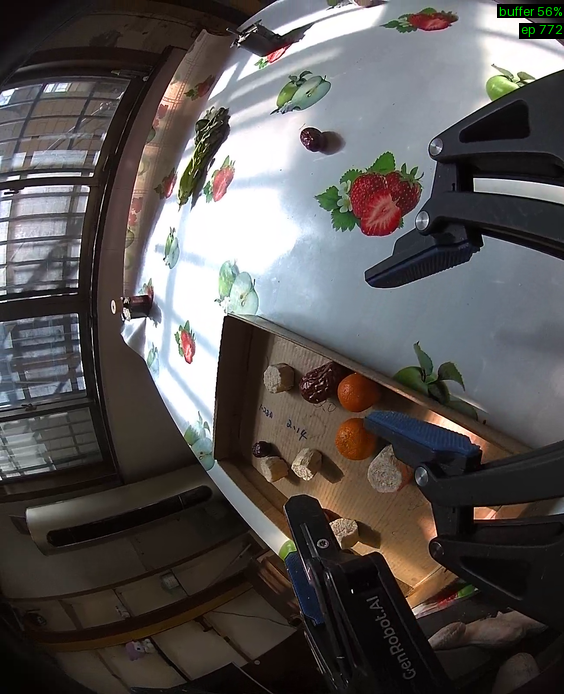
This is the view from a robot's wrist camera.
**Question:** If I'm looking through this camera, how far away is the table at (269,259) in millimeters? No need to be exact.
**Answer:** 260 millimetres

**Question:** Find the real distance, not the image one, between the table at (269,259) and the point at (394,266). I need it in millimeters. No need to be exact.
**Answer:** 191 millimetres

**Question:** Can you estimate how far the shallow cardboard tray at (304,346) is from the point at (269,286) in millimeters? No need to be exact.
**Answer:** 101 millimetres

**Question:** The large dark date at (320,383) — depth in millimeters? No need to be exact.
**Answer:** 203 millimetres

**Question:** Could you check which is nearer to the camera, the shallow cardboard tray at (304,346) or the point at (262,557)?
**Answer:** the shallow cardboard tray at (304,346)

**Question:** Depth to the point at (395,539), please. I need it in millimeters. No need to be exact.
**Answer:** 187 millimetres

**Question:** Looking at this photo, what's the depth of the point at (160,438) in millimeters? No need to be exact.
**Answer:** 1593 millimetres

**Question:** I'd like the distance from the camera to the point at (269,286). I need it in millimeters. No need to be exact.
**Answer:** 265 millimetres

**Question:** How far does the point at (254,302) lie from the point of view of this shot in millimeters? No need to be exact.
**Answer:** 284 millimetres

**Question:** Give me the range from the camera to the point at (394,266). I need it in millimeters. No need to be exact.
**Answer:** 91 millimetres

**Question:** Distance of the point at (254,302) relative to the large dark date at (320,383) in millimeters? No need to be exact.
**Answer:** 129 millimetres

